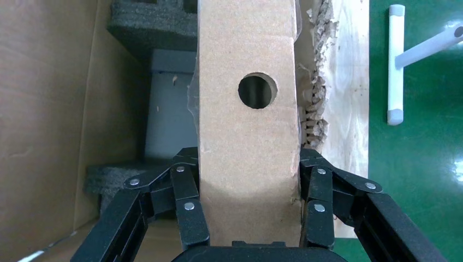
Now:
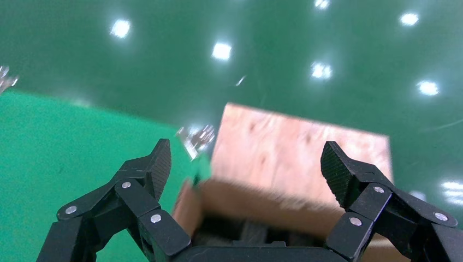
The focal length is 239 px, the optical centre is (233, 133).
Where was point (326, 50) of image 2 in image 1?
out of view
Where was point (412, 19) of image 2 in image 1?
out of view
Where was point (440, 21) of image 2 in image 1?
out of view
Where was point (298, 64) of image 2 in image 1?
out of view
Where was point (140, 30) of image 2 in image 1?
out of view
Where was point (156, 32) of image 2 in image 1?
out of view
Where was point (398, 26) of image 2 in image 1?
out of view
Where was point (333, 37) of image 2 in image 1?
out of view
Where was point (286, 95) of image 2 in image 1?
out of view
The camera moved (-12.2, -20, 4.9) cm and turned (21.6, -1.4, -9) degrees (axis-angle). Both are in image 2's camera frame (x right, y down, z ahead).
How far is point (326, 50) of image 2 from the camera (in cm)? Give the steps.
In image 1: out of view, so can't triangulate
Estimated depth ≈ 57.4 cm
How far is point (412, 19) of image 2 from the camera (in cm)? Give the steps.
In image 1: out of view, so can't triangulate
Estimated depth ≈ 61.3 cm
